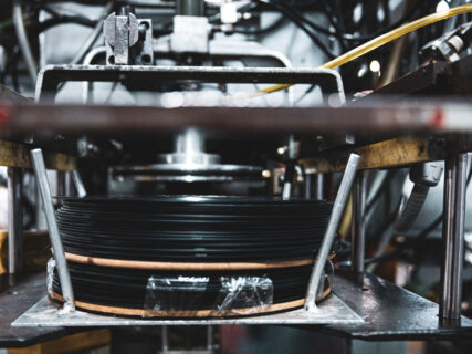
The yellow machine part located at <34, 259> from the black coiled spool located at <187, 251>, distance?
That's roughly 49.3 cm.
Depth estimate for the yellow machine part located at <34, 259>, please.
It's roughly 117.6 cm from the lens.
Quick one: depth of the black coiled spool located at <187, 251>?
It's roughly 81.5 cm from the lens.
